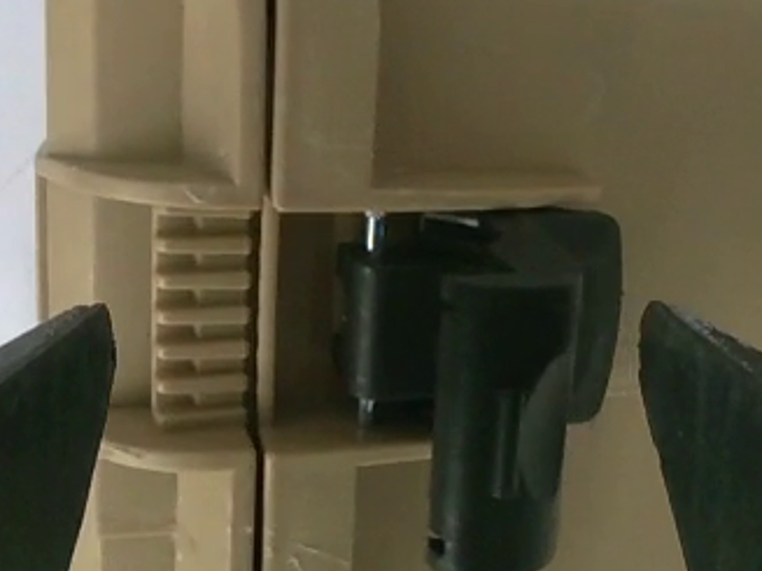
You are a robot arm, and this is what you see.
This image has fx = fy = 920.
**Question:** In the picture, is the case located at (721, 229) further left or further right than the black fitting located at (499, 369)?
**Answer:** right

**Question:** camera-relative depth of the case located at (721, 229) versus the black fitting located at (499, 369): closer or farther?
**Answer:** farther

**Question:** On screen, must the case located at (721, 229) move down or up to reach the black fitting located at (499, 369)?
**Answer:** down

